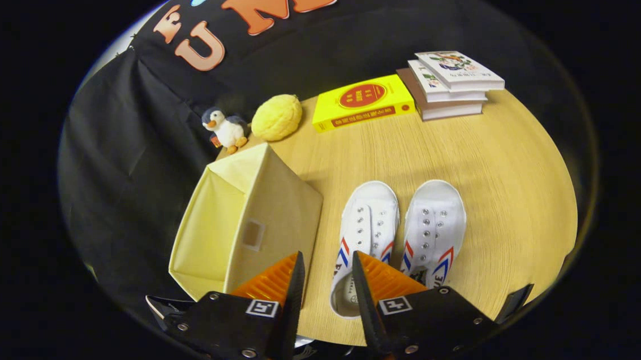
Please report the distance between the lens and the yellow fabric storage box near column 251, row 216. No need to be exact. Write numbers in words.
one hundred sixty-seven millimetres

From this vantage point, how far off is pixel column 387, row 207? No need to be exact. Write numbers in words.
two hundred seventeen millimetres

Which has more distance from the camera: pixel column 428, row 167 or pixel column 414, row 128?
pixel column 414, row 128

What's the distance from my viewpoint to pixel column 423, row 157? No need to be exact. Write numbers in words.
two hundred sixty-three millimetres

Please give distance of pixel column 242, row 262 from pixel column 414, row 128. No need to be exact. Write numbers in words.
three hundred fifty-four millimetres

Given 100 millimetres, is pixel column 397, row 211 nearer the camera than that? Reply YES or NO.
NO

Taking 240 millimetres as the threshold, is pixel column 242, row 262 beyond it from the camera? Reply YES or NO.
NO

